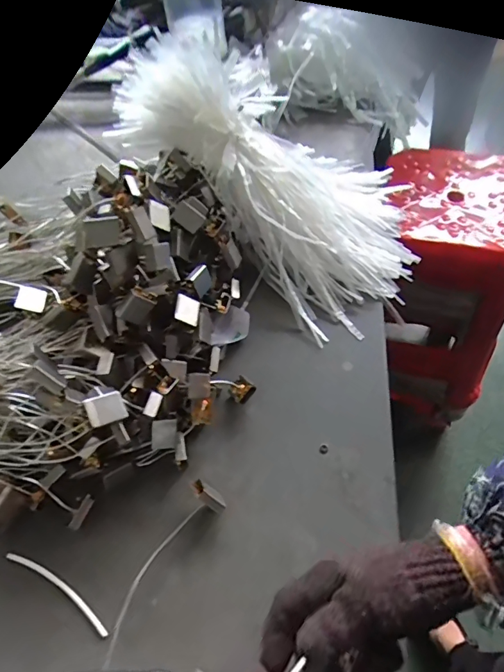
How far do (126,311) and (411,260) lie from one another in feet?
1.30

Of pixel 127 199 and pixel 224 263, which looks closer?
pixel 127 199

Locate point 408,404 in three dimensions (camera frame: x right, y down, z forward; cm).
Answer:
(38.6, 16.8, 110.0)

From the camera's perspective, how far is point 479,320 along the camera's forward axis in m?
0.91

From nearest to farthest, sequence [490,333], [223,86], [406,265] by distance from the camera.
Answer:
[223,86] → [406,265] → [490,333]

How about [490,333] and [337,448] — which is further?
[490,333]

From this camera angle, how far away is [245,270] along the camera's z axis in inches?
23.53

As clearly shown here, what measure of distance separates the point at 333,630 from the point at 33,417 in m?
0.33

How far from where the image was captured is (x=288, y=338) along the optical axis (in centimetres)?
56.5

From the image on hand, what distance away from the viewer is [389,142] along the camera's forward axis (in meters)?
0.86

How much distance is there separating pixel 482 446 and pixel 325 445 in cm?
87.4

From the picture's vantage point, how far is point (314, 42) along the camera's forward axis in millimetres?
798

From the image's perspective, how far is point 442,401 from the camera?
1.07 m

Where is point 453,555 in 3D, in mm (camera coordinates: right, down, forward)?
(144, 157, 319)

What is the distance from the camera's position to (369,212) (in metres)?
0.62

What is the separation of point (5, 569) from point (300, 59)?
0.89 m

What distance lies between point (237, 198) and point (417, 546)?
43.0cm

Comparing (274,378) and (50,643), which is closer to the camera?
(50,643)

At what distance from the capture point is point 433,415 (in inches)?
43.27

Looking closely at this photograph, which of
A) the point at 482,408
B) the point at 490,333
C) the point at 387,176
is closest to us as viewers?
the point at 387,176

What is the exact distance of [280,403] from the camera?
51.7 centimetres

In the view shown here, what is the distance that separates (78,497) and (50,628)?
115 mm

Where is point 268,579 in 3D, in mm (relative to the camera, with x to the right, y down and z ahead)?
(16, 234, 429)
